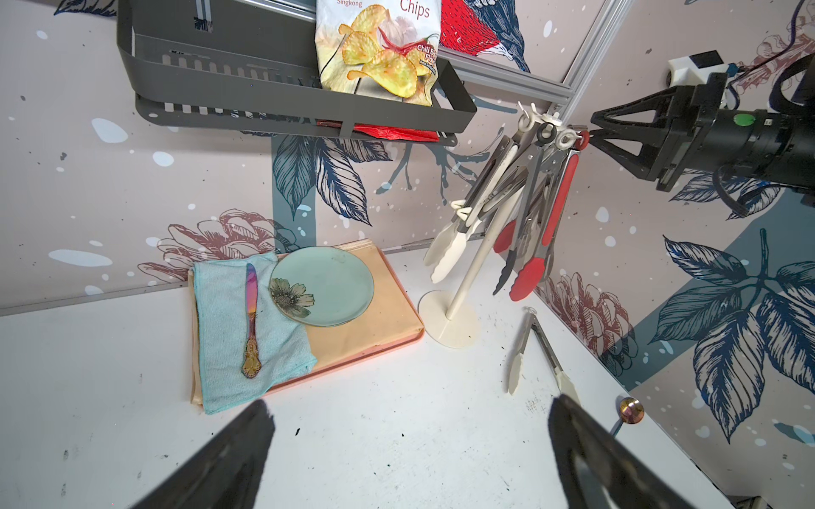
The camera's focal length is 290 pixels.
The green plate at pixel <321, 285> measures twenty centimetres across.
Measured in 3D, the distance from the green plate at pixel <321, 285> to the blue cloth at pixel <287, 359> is seventeen centimetres.
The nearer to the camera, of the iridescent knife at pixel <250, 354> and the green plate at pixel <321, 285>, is the iridescent knife.
